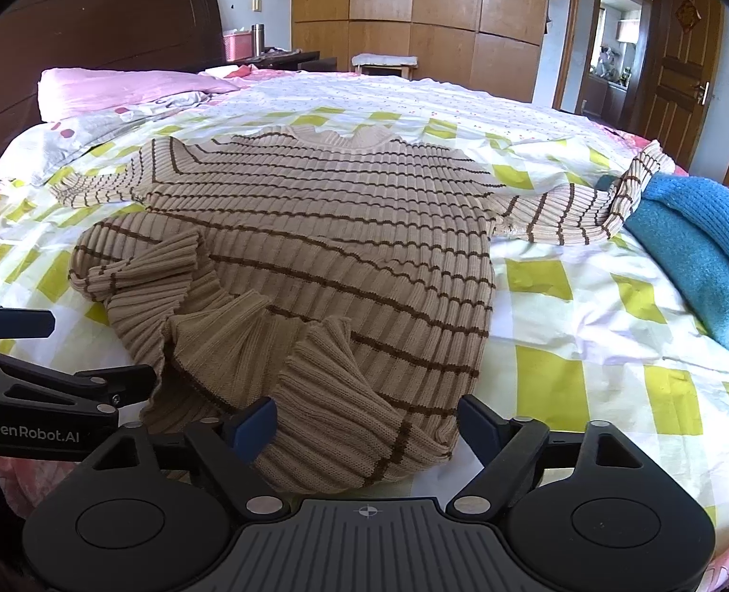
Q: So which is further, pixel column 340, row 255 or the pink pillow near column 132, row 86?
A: The pink pillow near column 132, row 86.
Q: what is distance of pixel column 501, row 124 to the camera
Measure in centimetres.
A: 67.7 centimetres.
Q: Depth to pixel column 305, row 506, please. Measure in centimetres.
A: 5.4 centimetres.
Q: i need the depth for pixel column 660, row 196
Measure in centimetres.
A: 29.4 centimetres.
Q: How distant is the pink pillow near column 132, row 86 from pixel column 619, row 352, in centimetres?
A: 120.7 centimetres.
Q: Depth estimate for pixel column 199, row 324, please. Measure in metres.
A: 0.172 metres.
